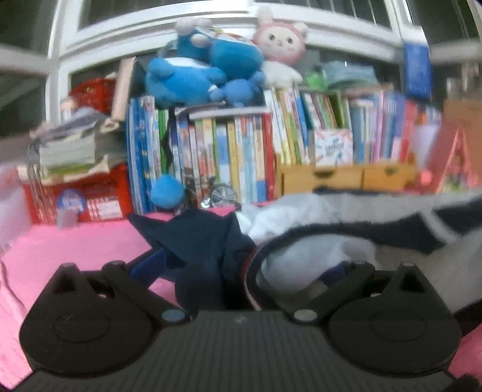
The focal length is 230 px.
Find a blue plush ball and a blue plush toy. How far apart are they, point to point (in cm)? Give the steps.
Blue plush ball: pixel (168, 191), depth ≈ 46.6 cm
Blue plush toy: pixel (176, 80), depth ≈ 45.3 cm
Difference across the image ≈ 25.2 cm
Depth difference = 46.6 - 45.3 = 1.3 cm
Distance = sqrt(difference across the image^2 + depth difference^2) = sqrt(25.2^2 + 1.3^2) = 25.2 cm
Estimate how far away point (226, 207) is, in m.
0.523
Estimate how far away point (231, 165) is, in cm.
55.9
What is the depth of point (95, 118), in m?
0.403
